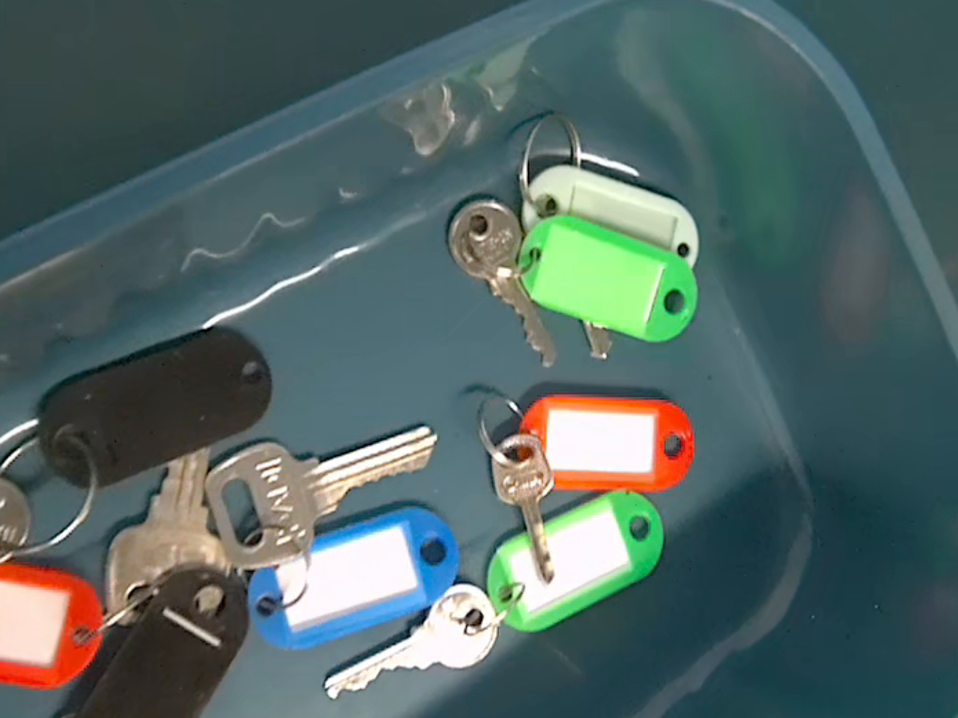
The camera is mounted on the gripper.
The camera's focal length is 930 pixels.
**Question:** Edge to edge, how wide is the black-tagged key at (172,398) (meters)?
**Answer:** I'd estimate 0.02 meters.

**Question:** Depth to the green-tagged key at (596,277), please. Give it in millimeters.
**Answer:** It's about 229 millimeters away.

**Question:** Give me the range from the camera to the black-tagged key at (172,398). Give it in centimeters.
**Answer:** The camera is 20 centimeters from the black-tagged key at (172,398).

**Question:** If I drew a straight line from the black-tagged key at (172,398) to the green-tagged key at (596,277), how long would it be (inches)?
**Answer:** I get 4 inches.

